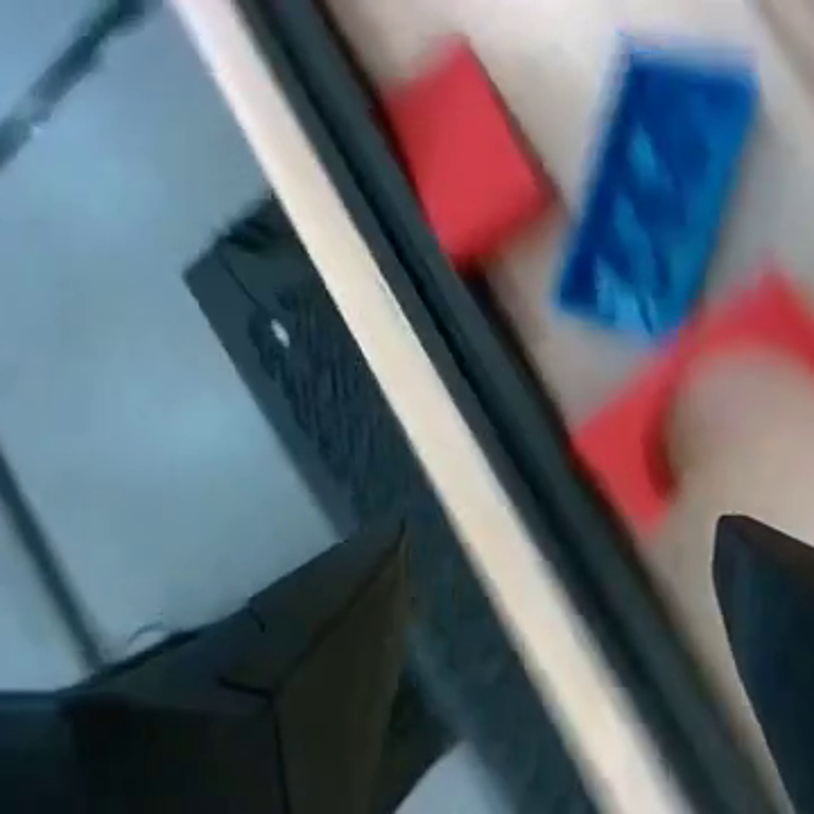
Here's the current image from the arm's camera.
**Question:** If a sideways scanning beam hits the red block at 475,177 after the blue block at 681,120, is it travelling toward the right or left?
(A) right
(B) left
**Answer:** B

**Question:** After spinning the image half a turn, is the blue block at 681,120 on the left-hand side?
(A) no
(B) yes
**Answer:** B

